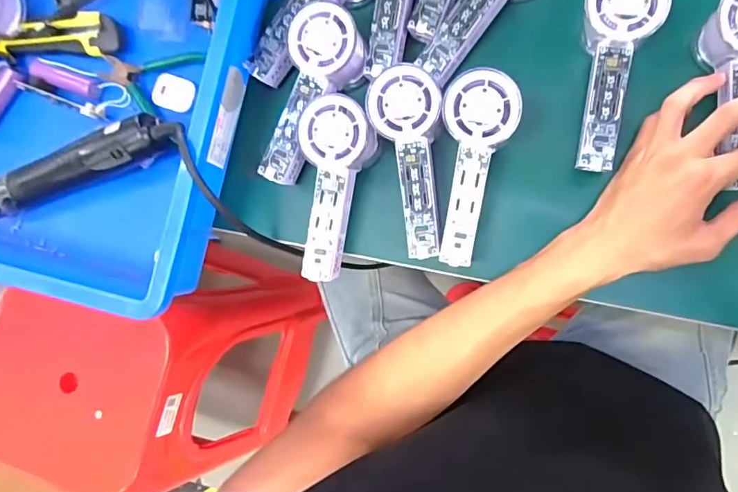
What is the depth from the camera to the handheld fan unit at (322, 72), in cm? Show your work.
Opposite edges: (335, 3), (294, 184)
Actual span across the line of sight ≈ 15.5 cm
Span in pixels = √((335 - 294)² + (184 - 3)²) = 186 px
Focal length ≈ 510 px
Distance = focal length · actual span / span in pixels = 510 · 15.5 / 186 = 42.5 cm
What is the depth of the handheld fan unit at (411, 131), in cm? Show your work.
Opposite edges: (412, 64), (410, 259)
Actual span across the line of sight ≈ 15.7 cm
Span in pixels = √((412 - 410)² + (259 - 64)²) = 195 px
Distance = focal length · actual span / span in pixels = 510 · 15.7 / 195 = 41.1 cm
